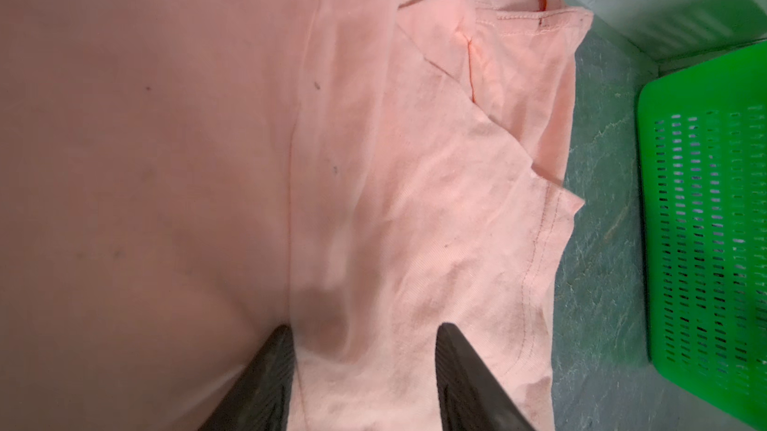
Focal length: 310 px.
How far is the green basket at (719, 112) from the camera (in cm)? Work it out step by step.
True span ≈ 30.7 cm
Edges: (714, 59), (733, 415)
Apparent span = sqrt((733 - 714)^2 + (415 - 59)^2) = 357 px
Distance from the camera = focal length * true span / apparent span = 310 * 30.7 / 357 = 26.7 cm
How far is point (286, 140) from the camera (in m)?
0.099
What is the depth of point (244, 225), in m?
0.092
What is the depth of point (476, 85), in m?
0.149
